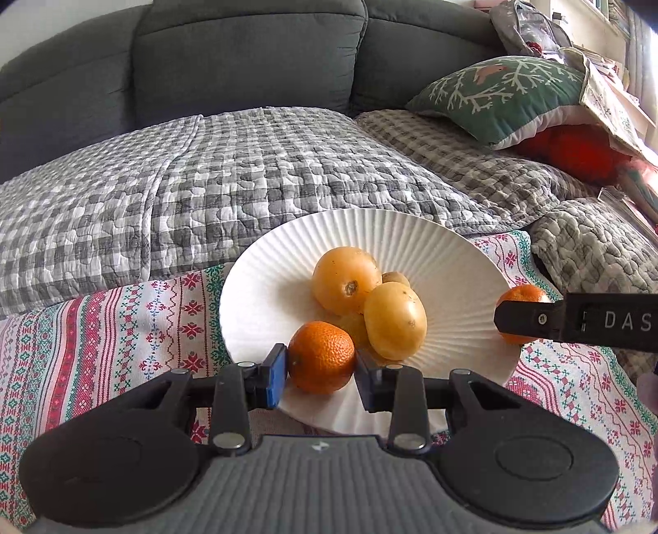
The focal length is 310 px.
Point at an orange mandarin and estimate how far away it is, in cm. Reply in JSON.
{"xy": [321, 356], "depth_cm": 13.7}
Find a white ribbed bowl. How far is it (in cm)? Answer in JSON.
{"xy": [453, 247], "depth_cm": 24.6}
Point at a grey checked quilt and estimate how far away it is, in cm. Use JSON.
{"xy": [247, 171], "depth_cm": 30.4}
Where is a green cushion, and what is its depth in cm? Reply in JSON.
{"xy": [506, 95], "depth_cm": 33.7}
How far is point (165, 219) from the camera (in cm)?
25.9
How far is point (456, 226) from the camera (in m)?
0.284
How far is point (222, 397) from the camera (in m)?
0.079
